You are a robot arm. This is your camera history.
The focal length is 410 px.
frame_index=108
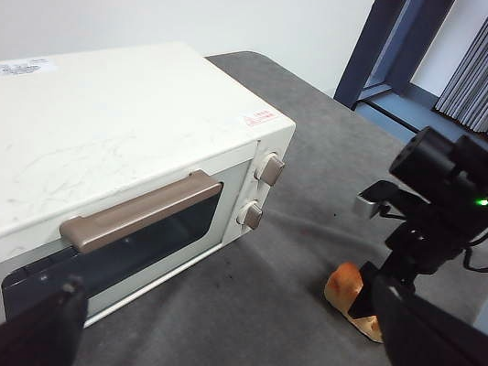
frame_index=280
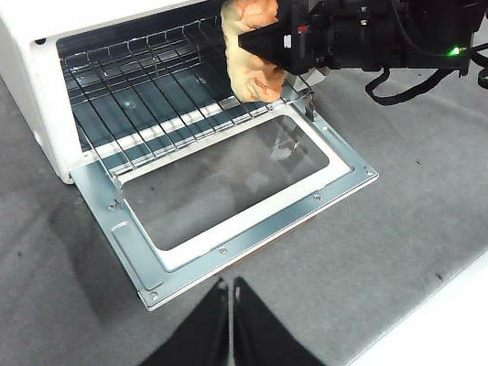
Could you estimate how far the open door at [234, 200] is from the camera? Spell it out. Four hundred sixty-five millimetres
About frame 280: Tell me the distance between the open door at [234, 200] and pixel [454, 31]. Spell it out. Two hundred sixty millimetres
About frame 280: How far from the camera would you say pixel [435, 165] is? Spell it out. Five hundred fifty-five millimetres
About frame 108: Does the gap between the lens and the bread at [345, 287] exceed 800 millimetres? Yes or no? No
